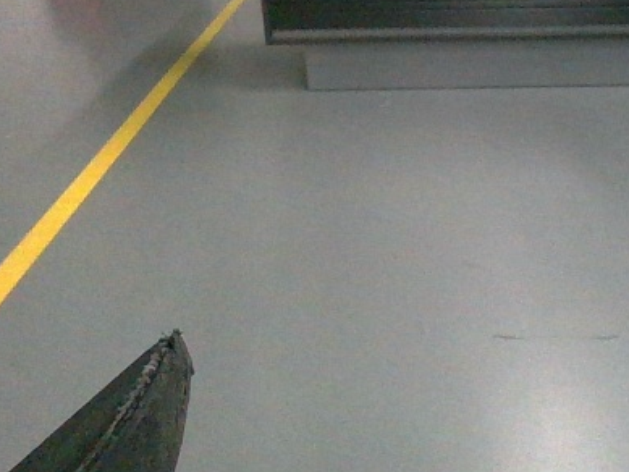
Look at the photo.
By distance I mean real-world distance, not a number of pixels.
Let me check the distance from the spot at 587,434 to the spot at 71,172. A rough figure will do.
113 cm
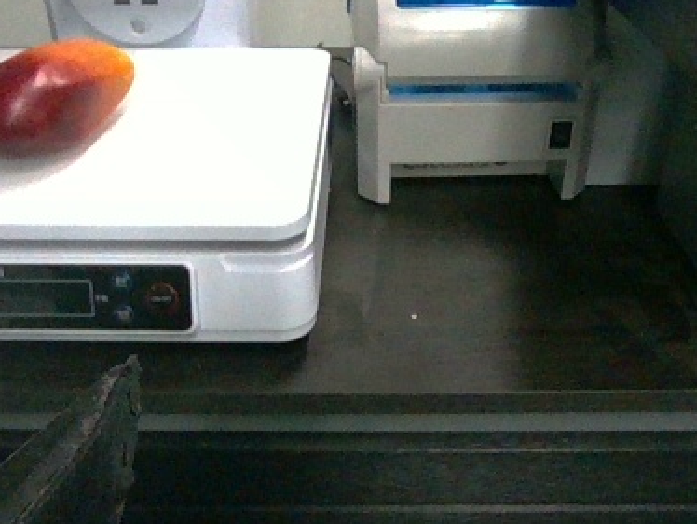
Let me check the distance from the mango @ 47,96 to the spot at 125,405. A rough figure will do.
35 cm
